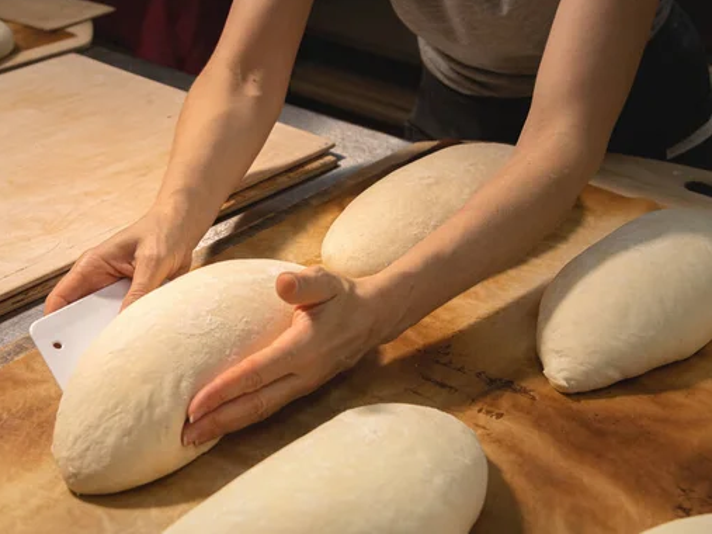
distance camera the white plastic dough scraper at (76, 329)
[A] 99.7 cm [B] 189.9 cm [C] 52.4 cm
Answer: [A] 99.7 cm
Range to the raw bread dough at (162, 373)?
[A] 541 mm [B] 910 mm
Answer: [B] 910 mm
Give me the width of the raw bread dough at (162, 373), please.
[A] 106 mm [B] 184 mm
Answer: [A] 106 mm
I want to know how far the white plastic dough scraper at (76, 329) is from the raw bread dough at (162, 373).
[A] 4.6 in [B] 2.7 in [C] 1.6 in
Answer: [A] 4.6 in
